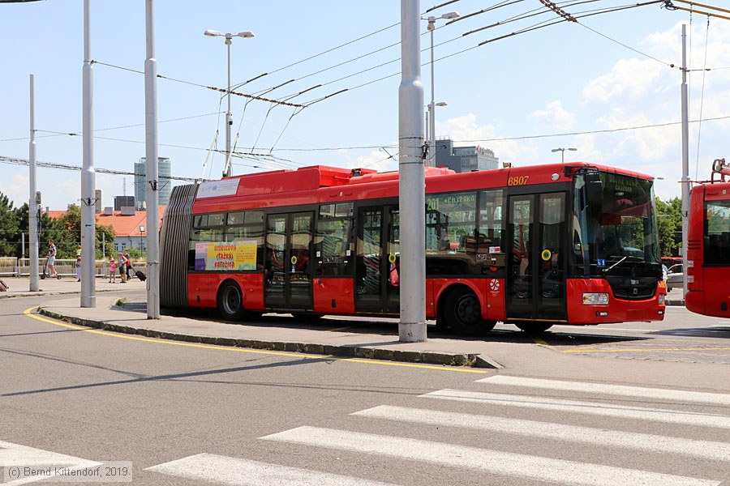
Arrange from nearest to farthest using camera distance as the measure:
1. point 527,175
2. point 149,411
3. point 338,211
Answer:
point 149,411, point 527,175, point 338,211

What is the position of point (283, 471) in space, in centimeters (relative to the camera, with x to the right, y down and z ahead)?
(-54, 151, 538)

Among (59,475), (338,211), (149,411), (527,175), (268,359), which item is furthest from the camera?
(338,211)

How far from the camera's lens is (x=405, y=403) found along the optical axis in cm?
770

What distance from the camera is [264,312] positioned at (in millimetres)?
19094

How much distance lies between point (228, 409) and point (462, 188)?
8256 mm

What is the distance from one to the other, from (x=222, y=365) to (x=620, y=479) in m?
6.60

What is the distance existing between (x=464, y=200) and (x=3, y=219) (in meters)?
73.1

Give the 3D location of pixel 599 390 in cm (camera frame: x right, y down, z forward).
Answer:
(240, 151, 830)

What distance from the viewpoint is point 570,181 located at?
13203 millimetres

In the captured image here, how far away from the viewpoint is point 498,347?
37.1 feet

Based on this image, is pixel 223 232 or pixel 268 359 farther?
pixel 223 232

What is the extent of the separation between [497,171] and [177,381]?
7.21 metres

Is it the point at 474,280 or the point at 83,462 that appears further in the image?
the point at 474,280

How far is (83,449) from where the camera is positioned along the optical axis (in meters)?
6.04

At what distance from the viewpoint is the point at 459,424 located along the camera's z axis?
6.76 metres

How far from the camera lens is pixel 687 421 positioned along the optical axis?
6.74 meters

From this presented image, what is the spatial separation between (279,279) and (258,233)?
53.0 inches

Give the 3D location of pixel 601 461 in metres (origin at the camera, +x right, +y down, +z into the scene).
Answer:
(1.61, 1.49, 5.53)

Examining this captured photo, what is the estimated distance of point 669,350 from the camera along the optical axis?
11773mm

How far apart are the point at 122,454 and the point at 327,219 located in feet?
37.8

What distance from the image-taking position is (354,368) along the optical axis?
399 inches

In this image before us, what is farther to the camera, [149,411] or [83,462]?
[149,411]
